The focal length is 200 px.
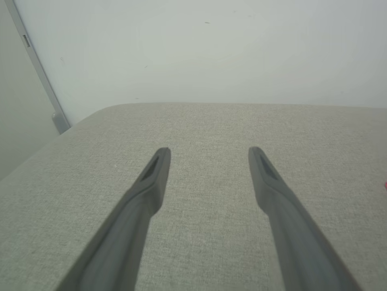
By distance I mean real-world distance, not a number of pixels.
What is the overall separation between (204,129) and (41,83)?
729 mm

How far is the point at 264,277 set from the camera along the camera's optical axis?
16.4cm

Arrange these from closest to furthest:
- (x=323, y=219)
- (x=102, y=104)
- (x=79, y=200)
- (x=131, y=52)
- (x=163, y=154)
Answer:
(x=163, y=154), (x=323, y=219), (x=79, y=200), (x=131, y=52), (x=102, y=104)

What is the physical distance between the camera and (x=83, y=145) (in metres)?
0.373

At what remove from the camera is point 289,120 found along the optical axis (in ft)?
1.174

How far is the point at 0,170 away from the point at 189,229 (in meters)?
0.751

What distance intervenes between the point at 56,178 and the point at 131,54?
487mm

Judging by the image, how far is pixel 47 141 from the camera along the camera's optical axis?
0.811 m

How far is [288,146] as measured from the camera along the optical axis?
28.8 cm

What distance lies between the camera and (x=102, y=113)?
49.9 centimetres

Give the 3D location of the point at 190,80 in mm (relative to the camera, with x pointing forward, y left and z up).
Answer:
(656, 12, 216)

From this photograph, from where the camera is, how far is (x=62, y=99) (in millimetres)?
829

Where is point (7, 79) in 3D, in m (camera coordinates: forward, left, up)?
(0.646, 0.583, 0.206)

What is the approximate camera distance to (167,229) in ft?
0.693

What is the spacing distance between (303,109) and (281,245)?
0.405 metres

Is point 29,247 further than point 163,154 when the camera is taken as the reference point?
Yes

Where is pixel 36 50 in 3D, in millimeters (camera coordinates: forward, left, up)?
(717, 553, 334)

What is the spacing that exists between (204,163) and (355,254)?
7.59 inches

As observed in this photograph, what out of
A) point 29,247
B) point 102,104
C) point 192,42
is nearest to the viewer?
point 29,247

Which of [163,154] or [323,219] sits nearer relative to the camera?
[163,154]

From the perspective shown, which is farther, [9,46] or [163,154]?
[9,46]

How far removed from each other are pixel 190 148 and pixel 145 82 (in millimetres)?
474

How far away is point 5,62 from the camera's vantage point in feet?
2.069
